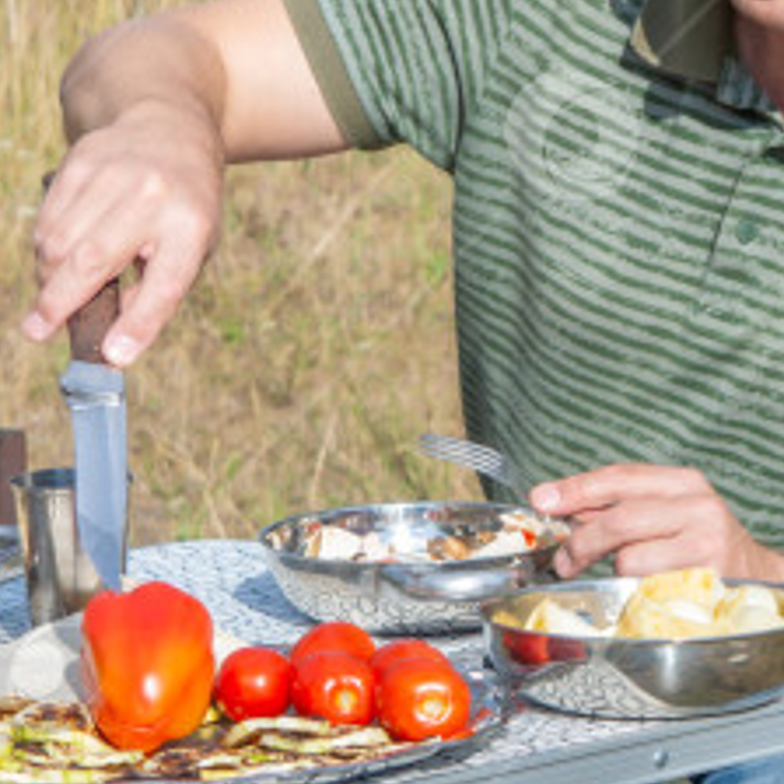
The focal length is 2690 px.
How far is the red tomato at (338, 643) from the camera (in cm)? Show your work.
Edges: (292, 648), (375, 646)
True size ≈ 6.1 cm
Size in the image = √((375 - 292)² + (648 - 646)²) = 83 px
Distance = focal length × true size / size in the image = 2690 × 6.1 / 83 = 197.7 cm
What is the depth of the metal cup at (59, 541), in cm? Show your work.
Edges: (21, 476), (80, 611)
True size ≈ 11.8 cm
Size in the image = √((80 - 21)² + (611 - 476)²) = 147 px
Distance = focal length × true size / size in the image = 2690 × 11.8 / 147 = 215.9 cm
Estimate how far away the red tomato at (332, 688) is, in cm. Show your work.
Edges: (292, 688), (374, 688)
True size ≈ 5.9 cm
Size in the image = 374 - 292 = 82 px
Distance = focal length × true size / size in the image = 2690 × 5.9 / 82 = 193.5 cm
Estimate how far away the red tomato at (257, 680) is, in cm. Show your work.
Edges: (214, 684), (292, 684)
True size ≈ 5.6 cm
Size in the image = 292 - 214 = 78 px
Distance = focal length × true size / size in the image = 2690 × 5.6 / 78 = 193.1 cm
